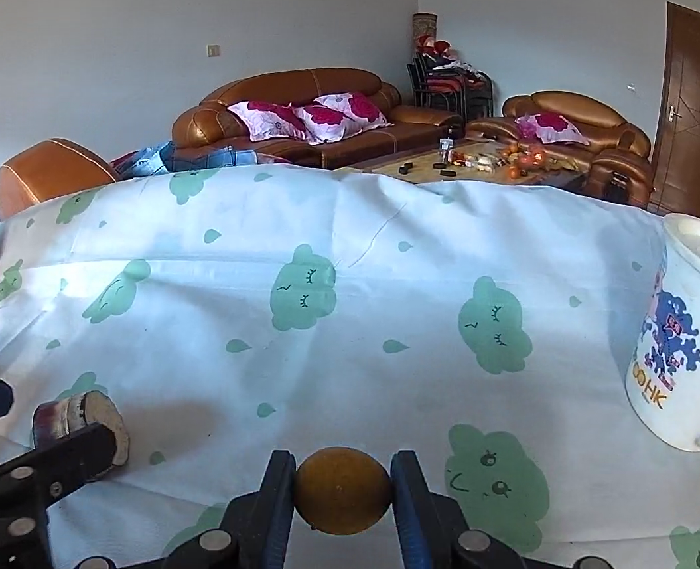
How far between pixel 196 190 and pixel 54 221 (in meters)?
0.167

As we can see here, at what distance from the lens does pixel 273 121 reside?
7.307 feet

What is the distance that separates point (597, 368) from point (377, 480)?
171mm

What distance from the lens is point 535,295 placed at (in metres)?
0.236

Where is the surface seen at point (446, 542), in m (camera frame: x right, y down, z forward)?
(0.020, 0.051, 0.068)

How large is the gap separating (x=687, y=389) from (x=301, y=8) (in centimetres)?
357.3

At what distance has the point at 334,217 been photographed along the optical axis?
0.910ft

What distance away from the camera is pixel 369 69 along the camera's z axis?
353.8 cm

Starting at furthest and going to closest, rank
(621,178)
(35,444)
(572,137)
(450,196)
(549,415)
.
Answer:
(572,137)
(621,178)
(450,196)
(549,415)
(35,444)

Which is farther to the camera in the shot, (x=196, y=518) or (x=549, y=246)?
(x=549, y=246)

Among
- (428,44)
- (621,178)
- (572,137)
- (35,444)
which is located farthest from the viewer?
(428,44)

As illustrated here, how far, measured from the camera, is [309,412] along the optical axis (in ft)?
0.588

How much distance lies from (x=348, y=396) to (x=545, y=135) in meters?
3.199

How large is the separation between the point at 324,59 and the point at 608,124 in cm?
242.9

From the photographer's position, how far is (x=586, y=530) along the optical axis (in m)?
0.120

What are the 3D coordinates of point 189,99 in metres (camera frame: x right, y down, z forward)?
(-1.052, -1.298, 2.414)

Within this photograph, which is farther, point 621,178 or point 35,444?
point 621,178

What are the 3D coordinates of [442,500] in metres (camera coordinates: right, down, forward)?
(0.022, 0.050, 0.084)

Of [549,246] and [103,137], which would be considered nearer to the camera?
[549,246]

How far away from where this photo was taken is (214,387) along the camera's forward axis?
0.193 metres

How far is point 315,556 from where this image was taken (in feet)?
0.392

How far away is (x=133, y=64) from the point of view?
202.6 centimetres

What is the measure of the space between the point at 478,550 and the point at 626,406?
16.9 centimetres
